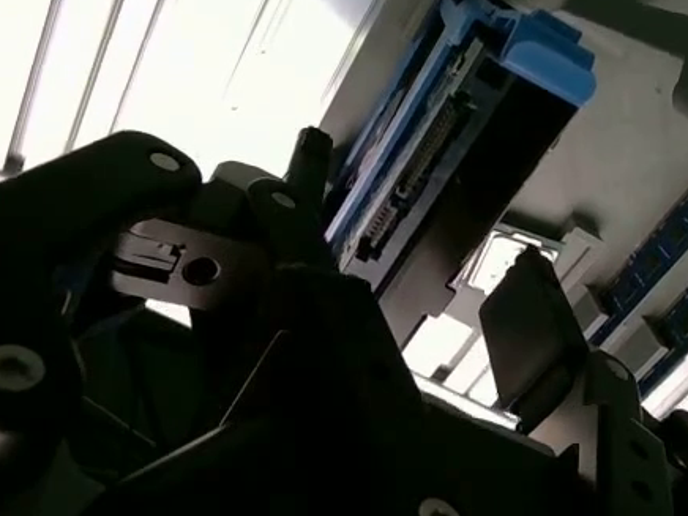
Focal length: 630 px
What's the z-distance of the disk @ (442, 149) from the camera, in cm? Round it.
12 cm
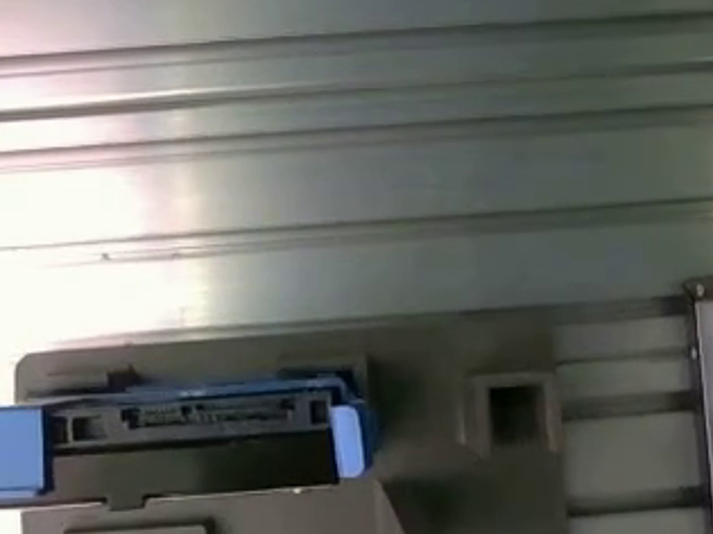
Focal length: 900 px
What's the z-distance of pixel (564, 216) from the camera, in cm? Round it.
37 cm
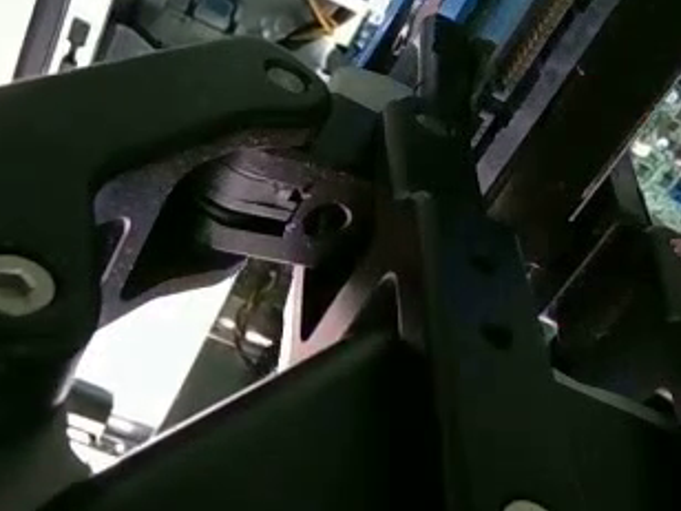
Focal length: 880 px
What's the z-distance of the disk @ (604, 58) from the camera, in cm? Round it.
12 cm
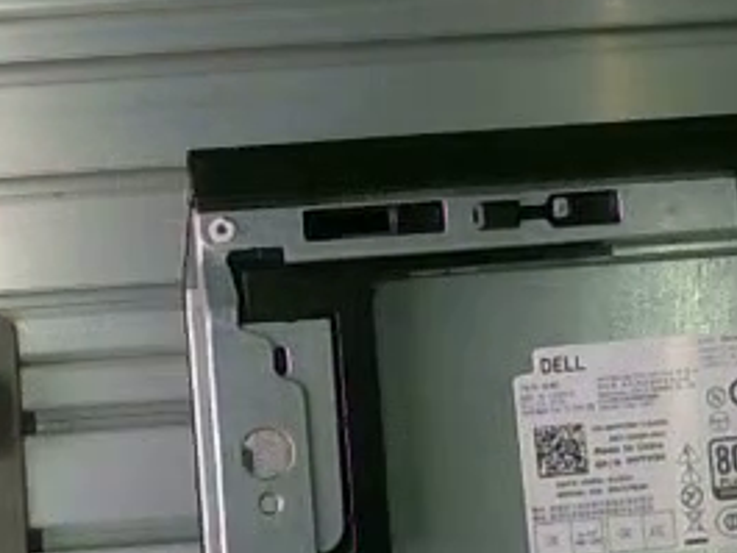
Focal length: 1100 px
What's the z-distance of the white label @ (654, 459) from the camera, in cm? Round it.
23 cm
